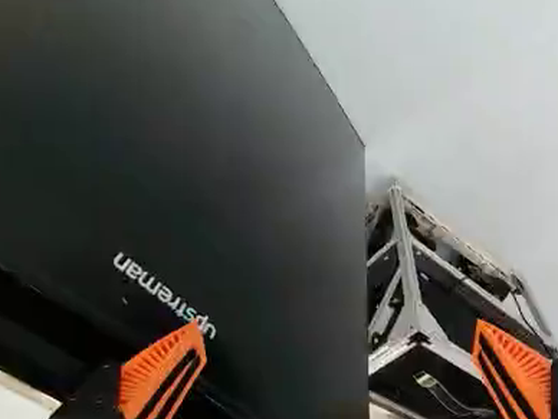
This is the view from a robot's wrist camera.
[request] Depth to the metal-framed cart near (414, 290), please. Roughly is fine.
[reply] ~0.52 metres
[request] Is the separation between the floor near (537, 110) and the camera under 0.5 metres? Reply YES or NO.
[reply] NO
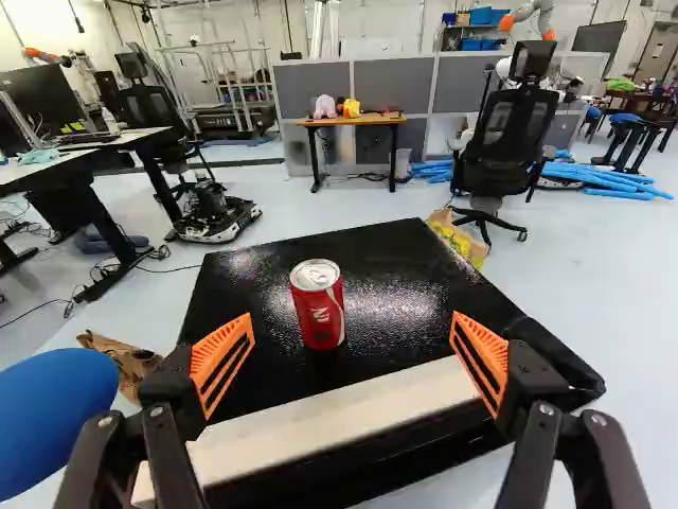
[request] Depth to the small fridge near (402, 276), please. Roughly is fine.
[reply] ~0.42 metres
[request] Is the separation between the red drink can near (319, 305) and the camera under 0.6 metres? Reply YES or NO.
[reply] YES
